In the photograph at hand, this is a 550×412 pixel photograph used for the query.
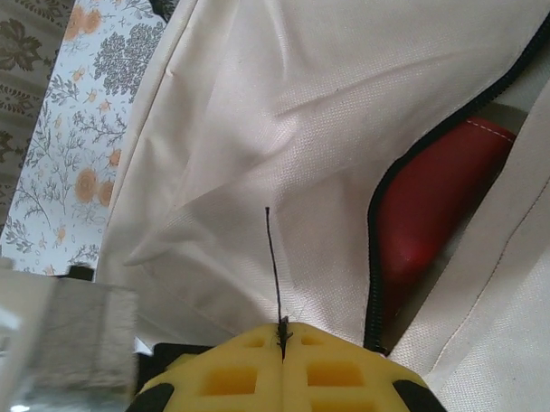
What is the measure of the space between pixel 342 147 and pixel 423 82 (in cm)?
4.4

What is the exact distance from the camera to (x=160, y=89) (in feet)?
0.710

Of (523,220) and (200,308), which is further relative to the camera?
(200,308)

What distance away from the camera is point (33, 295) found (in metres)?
0.092

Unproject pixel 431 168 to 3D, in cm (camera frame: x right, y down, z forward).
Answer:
(6.6, -1.6, 14.8)

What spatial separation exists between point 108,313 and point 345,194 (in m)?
0.111

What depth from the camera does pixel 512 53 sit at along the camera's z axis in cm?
14.5

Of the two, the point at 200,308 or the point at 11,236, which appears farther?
the point at 11,236

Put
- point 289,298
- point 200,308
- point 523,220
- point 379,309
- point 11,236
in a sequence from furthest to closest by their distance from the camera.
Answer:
point 11,236 → point 200,308 → point 289,298 → point 379,309 → point 523,220

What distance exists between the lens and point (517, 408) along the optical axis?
132mm

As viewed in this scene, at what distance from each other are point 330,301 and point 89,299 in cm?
10.5

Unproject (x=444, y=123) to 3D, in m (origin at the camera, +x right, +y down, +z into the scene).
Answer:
(0.075, -0.037, 0.156)

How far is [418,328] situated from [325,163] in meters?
0.080

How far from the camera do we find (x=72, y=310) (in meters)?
0.094

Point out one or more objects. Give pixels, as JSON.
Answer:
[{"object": "thin black thread", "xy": [273, 259]}, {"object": "backpack", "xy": [257, 107]}]

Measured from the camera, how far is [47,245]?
422mm

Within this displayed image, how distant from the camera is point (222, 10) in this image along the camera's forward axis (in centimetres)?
21.1

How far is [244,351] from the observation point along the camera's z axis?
74 millimetres
